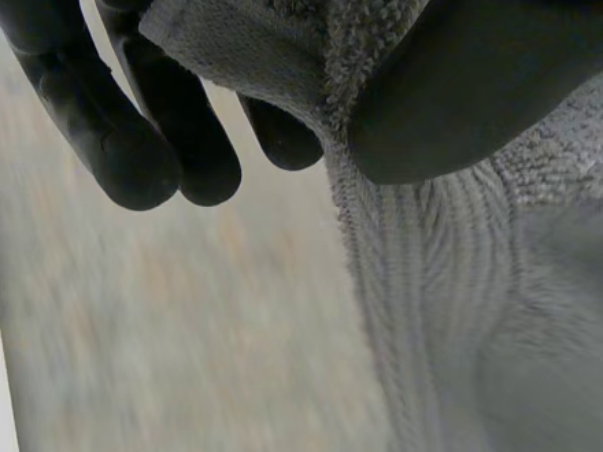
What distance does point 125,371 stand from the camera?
56.9 centimetres

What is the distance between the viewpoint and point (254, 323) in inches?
22.73

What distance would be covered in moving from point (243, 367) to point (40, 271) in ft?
0.809

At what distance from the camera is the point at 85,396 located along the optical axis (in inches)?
22.22

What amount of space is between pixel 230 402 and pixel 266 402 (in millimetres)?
37

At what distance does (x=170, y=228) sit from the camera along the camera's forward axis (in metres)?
0.595

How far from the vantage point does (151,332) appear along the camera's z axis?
57.6cm

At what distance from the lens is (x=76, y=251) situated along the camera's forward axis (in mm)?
590

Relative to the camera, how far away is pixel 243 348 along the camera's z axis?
22.57 inches

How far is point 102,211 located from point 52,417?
0.222 meters

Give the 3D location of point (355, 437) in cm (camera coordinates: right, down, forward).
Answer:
(5.5, 21.8, 55.8)

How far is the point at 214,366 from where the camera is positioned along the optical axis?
570mm

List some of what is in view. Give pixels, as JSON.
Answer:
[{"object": "towel", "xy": [265, 0]}]

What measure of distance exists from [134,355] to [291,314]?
0.171 meters

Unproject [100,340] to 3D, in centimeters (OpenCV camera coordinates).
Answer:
(-21.5, 12.2, 57.4)
